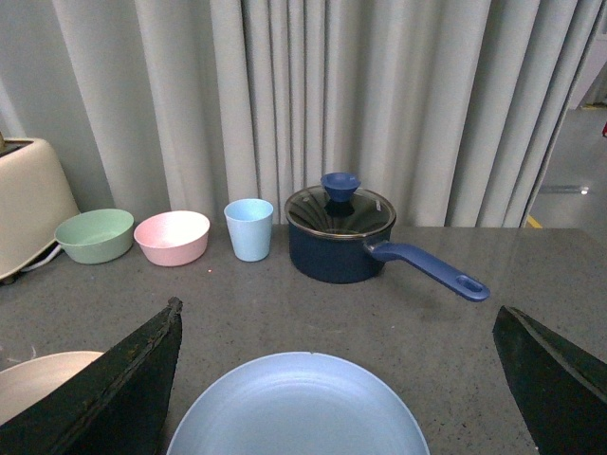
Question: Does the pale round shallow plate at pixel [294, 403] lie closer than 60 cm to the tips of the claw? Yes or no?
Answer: Yes.

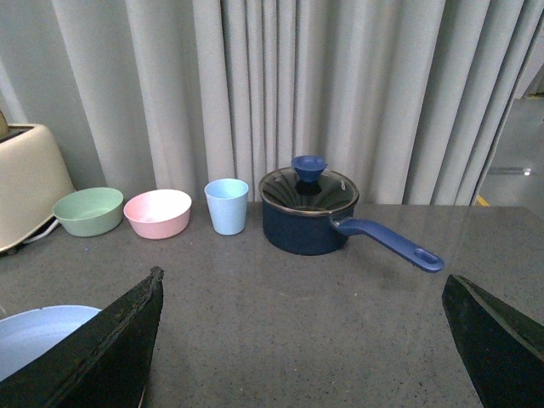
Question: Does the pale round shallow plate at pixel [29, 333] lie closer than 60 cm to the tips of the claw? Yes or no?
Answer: Yes.

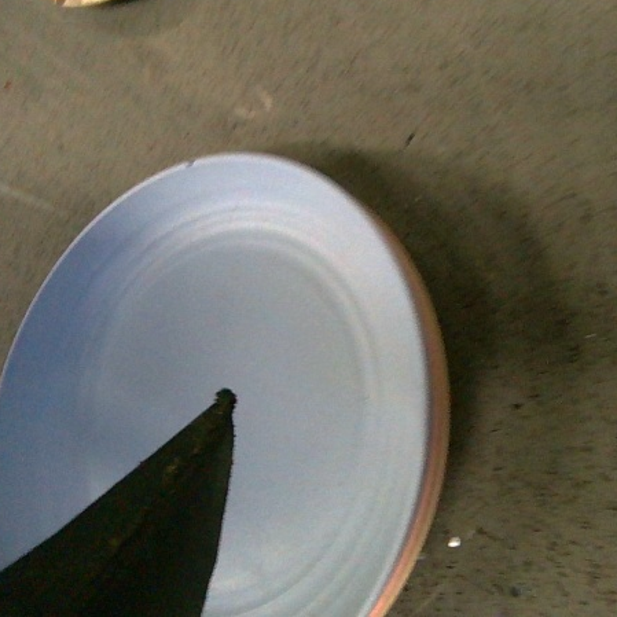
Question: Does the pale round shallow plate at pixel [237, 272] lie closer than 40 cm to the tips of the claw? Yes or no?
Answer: Yes.

